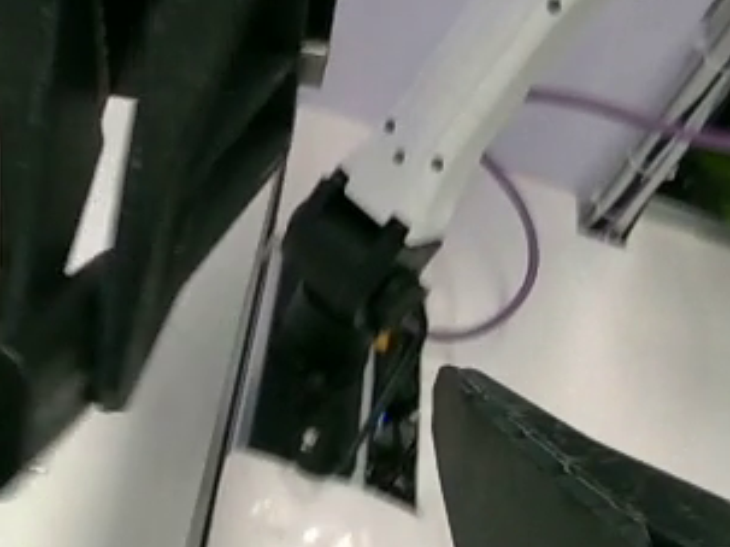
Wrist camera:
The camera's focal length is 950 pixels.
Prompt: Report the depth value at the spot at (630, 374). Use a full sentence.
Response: The camera sees the spot at (630, 374) at a depth of 78.6 cm.

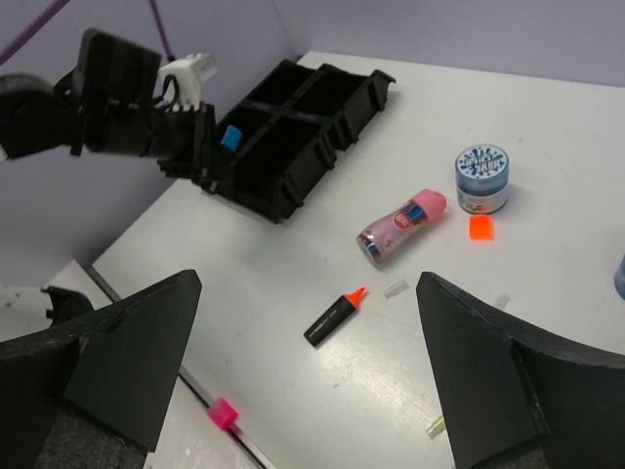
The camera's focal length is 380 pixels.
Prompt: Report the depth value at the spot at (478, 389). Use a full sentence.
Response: The camera sees the spot at (478, 389) at a depth of 9.2 cm.

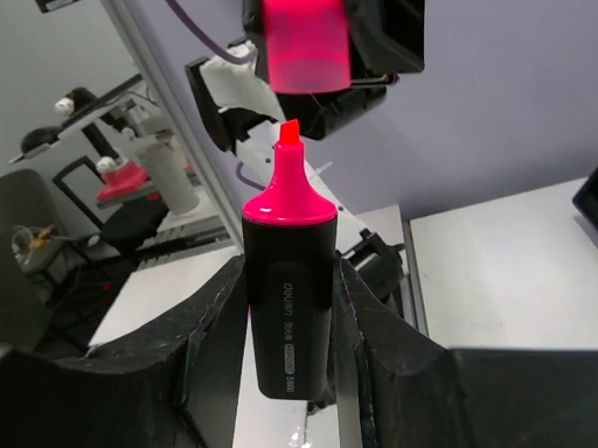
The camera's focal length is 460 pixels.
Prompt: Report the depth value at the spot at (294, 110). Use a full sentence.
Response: The camera sees the spot at (294, 110) at a depth of 36.3 cm.

